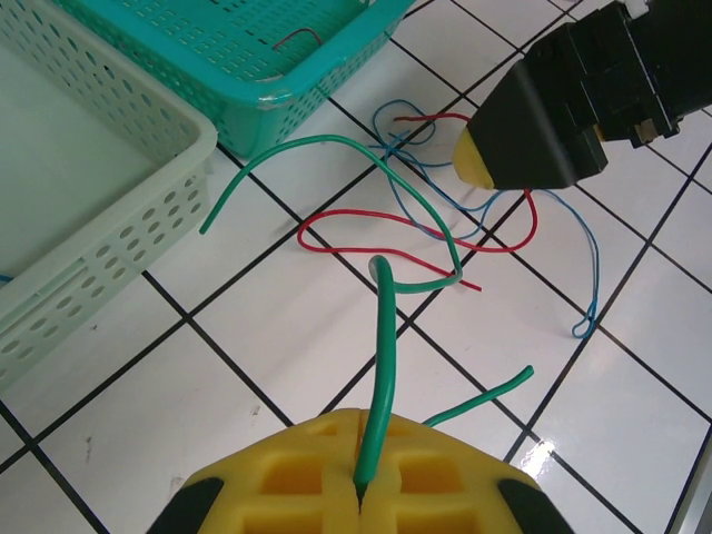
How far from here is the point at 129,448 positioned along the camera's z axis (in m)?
0.23

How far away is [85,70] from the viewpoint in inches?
10.52

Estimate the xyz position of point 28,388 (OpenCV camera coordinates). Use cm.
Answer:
(-17.8, 6.5, 23.8)

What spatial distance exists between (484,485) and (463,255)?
0.27 metres

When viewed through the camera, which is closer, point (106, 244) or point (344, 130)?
point (106, 244)

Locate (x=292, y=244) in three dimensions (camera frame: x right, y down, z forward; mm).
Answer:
(-42, -17, 302)

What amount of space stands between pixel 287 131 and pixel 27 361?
21.2 centimetres

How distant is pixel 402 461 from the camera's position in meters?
0.07

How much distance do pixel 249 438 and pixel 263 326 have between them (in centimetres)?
6.6

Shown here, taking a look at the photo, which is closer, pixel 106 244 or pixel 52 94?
pixel 106 244

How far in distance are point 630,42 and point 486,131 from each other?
2.53 inches

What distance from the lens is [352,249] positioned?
12.04 inches

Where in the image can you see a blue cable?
(596, 268)

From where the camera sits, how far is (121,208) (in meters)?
0.20

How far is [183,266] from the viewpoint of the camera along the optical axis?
28.2 cm

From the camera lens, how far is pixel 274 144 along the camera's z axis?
1.010ft

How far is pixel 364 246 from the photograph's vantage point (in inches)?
12.23

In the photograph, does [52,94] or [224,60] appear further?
[224,60]

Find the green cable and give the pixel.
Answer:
(384, 346)

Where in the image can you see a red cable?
(317, 218)
